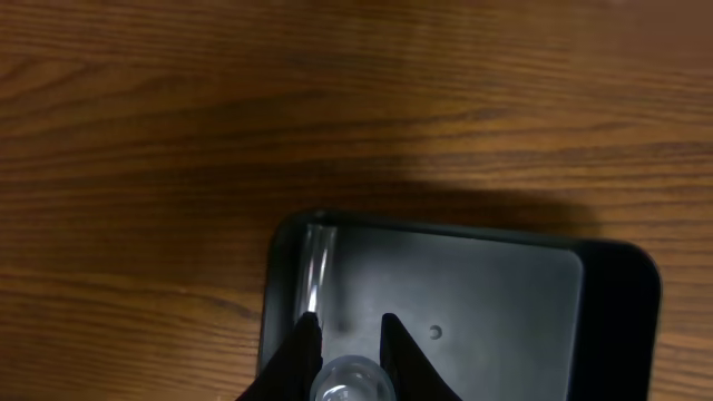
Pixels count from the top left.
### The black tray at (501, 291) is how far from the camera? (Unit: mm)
211 millimeters, roughly.

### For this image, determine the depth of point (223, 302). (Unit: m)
It's about 0.212 meters away.

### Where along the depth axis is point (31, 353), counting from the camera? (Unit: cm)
21.2 centimeters from the camera.

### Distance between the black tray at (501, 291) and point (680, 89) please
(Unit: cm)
Estimated: 16.1 centimeters.

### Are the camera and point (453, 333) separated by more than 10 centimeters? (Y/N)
Y

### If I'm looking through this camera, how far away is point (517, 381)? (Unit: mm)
211 millimeters.

